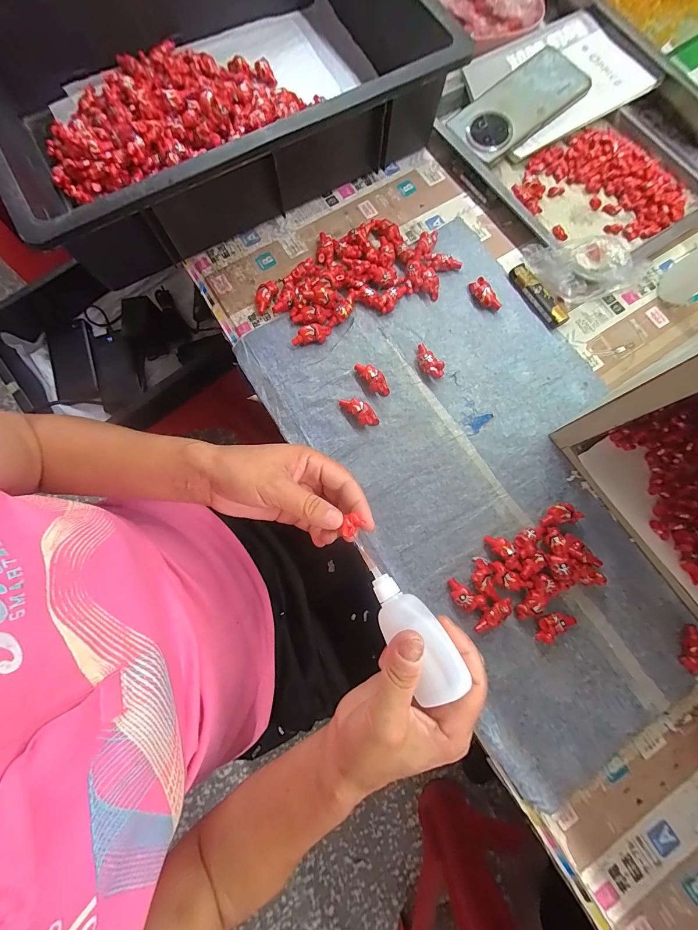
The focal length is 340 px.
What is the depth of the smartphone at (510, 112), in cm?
40.3
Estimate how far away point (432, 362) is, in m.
0.345
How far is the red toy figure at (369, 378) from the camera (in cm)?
34.7
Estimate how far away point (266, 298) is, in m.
0.360
